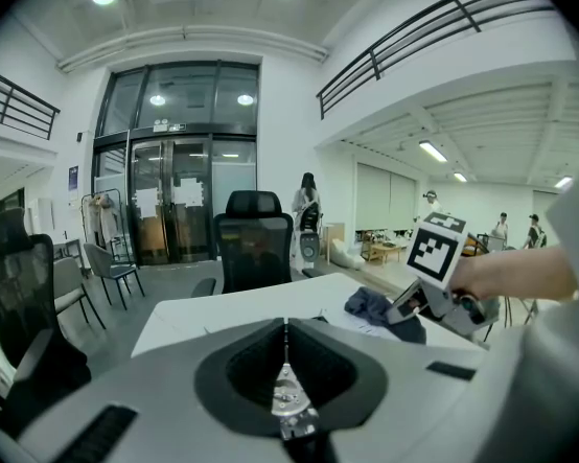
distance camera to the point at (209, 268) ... 262.3 cm
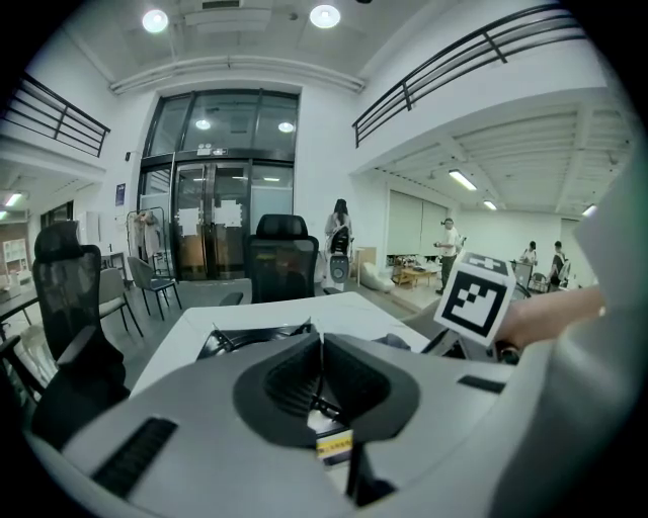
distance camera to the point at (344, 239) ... 225.7 cm
